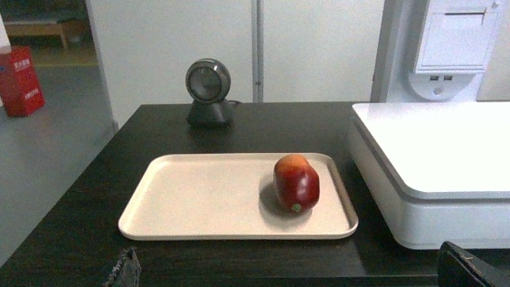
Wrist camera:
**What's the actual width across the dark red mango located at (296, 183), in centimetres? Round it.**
6 centimetres

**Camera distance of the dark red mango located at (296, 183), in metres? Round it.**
It's roughly 0.46 metres from the lens.

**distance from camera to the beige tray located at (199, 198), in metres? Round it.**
I'd say 0.52 metres.

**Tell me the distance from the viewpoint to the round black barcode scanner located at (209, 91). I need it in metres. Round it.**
Around 0.74 metres.

